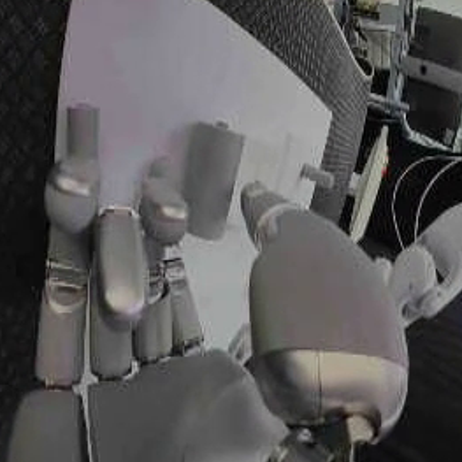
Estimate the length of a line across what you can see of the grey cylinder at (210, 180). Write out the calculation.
Real size ≈ 3.5 cm
Edge pixels: (185, 175), (235, 185)
Size in the image = √((235 - 185)² + (185 - 175)²) = 51 px
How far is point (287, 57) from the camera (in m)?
0.212
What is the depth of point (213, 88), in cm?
15.6
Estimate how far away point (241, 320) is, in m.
0.315
